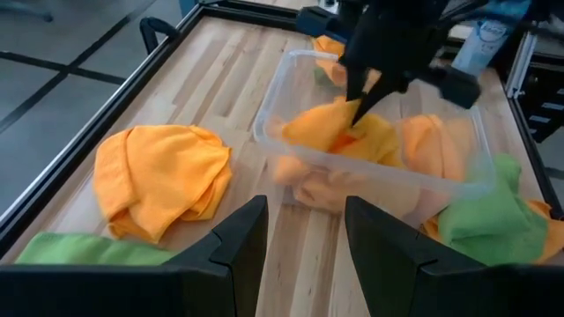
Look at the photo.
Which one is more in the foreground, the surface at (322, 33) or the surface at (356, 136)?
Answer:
The surface at (322, 33)
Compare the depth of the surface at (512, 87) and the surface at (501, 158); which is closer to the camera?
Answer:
The surface at (501, 158)
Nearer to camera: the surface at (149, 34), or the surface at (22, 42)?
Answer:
The surface at (149, 34)
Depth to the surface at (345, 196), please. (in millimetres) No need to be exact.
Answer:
376 mm
